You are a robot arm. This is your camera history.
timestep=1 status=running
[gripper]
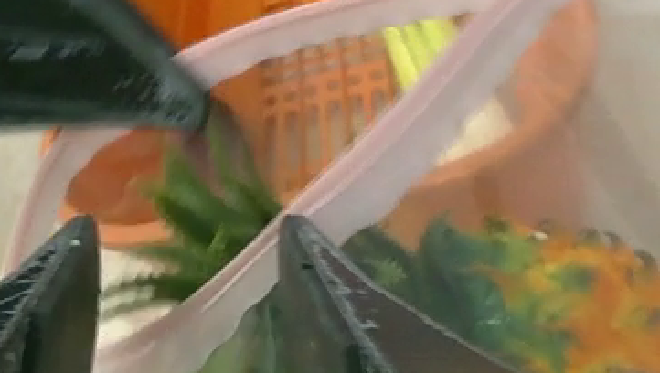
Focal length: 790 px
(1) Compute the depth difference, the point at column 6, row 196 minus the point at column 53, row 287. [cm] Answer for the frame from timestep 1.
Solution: roughly 54.1 centimeters
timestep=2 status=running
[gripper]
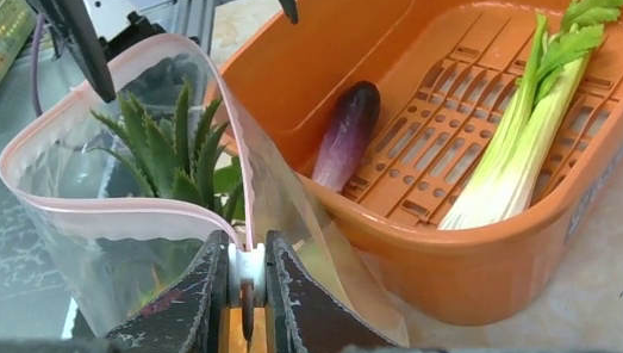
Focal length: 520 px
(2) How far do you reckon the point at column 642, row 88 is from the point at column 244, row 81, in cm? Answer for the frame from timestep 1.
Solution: roughly 35.1 centimeters
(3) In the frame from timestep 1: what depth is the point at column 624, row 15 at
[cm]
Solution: roughly 53.8 centimeters
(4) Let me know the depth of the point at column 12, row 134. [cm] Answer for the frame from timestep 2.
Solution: roughly 76.3 centimeters
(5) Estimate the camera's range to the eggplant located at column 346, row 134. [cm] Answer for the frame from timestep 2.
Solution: roughly 48.9 centimeters
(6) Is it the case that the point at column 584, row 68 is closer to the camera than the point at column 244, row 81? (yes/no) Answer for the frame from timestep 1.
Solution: no
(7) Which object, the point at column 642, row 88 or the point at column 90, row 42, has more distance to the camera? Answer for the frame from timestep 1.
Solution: the point at column 642, row 88
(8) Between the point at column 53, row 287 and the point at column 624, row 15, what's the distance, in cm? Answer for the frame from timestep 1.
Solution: roughly 50.8 centimeters
